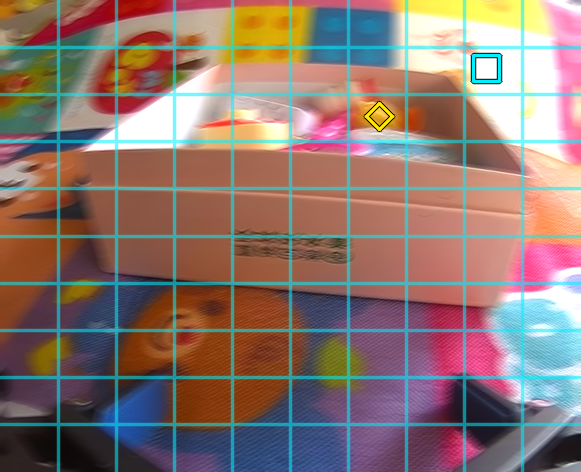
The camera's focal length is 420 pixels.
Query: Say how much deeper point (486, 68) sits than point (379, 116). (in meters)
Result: 0.147 m
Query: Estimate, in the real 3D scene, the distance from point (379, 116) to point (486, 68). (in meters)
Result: 0.250 m
